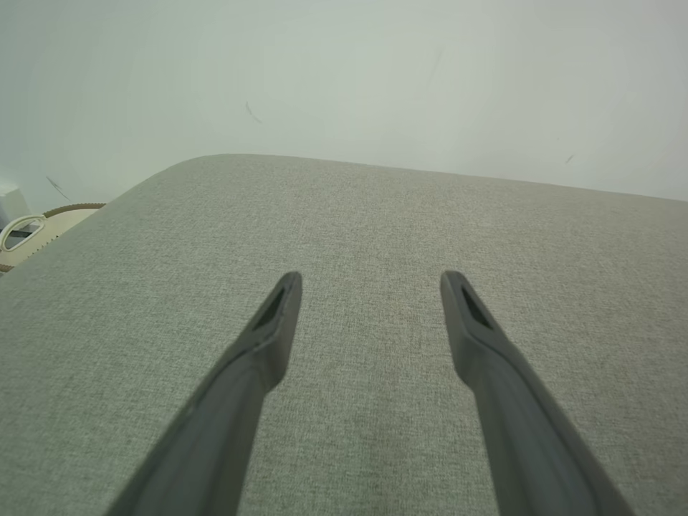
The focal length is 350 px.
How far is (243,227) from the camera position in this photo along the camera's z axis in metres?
0.30

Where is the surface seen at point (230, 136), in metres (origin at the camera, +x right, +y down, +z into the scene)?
(-0.204, -0.218, 0.642)

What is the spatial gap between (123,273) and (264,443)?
16.9cm

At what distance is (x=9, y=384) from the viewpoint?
182mm

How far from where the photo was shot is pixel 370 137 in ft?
2.03

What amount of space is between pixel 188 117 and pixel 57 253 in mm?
427

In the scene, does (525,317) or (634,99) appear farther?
(634,99)

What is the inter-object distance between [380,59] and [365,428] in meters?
0.56

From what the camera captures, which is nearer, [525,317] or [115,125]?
[525,317]

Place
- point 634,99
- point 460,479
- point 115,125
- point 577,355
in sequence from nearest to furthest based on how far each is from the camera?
point 460,479
point 577,355
point 634,99
point 115,125

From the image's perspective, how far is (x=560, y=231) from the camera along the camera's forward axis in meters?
0.31

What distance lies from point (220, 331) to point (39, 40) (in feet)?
2.35

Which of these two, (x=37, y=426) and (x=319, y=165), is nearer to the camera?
(x=37, y=426)

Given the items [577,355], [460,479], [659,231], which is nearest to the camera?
[460,479]

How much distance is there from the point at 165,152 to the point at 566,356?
2.323 ft

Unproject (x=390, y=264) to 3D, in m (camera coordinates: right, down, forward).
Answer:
(0.035, 0.005, 0.256)

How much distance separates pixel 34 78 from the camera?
2.047 ft

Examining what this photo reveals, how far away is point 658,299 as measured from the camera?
9.06 inches

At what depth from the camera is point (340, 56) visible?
563mm

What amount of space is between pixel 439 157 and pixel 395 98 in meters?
0.13

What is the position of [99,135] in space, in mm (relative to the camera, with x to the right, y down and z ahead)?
(-452, -227, 661)

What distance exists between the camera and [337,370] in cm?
18.7

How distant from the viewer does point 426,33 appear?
53.1cm
